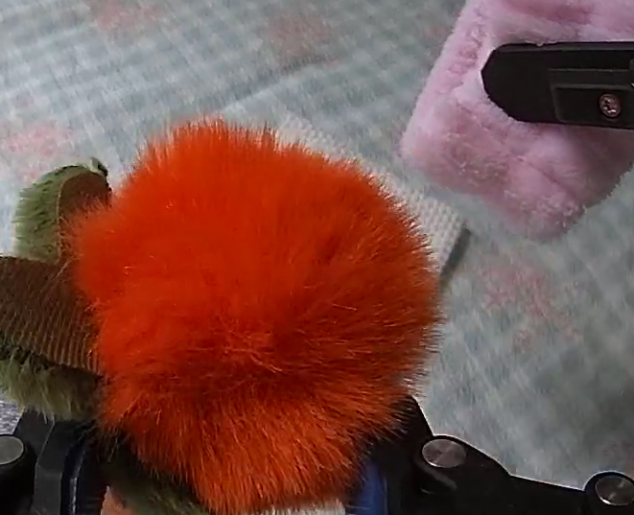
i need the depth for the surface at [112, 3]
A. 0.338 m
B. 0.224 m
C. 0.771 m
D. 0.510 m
A. 0.338 m

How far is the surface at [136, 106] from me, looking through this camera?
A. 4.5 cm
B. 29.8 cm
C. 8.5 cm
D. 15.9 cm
B. 29.8 cm

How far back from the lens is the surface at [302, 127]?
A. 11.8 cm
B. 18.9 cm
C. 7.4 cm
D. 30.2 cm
D. 30.2 cm

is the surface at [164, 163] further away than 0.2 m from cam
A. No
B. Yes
A. No

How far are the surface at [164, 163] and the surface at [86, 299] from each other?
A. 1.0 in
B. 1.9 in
A. 1.0 in

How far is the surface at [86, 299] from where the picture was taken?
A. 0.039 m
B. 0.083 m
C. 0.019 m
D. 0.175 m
B. 0.083 m

